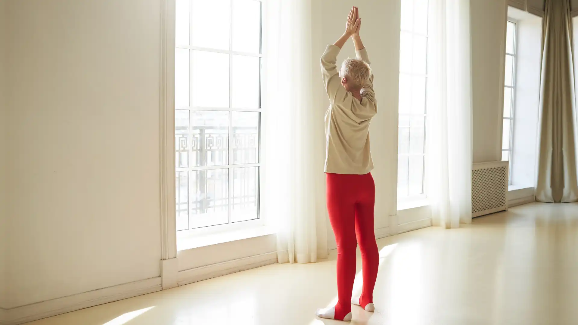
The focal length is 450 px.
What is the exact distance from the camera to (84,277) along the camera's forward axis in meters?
2.62

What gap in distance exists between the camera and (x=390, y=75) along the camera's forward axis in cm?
450

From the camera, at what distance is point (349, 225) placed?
7.83 ft

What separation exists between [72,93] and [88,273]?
105 centimetres

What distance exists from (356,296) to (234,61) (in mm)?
1995

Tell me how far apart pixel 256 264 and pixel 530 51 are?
18.5ft

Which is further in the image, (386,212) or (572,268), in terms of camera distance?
(386,212)

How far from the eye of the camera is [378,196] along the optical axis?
14.7 feet

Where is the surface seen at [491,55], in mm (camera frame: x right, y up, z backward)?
(2627, 1393, -5832)

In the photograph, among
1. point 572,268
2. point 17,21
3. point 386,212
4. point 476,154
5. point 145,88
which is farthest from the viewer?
point 476,154

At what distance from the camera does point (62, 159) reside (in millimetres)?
2512

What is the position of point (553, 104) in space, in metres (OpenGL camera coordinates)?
(3.89, 0.85, -6.62)

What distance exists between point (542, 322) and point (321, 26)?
262cm

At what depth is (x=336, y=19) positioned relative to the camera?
12.9ft

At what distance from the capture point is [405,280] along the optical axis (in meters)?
3.21

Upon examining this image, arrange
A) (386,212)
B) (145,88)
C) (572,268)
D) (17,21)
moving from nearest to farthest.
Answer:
(17,21) < (145,88) < (572,268) < (386,212)

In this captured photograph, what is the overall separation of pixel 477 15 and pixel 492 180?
2.10 metres

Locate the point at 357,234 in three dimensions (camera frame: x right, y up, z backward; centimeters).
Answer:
(39, -40, -253)

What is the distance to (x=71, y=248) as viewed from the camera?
8.43 ft

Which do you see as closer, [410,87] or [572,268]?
[572,268]

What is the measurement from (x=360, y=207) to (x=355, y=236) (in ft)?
0.57

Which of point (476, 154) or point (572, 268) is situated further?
point (476, 154)

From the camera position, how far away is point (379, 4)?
437 cm
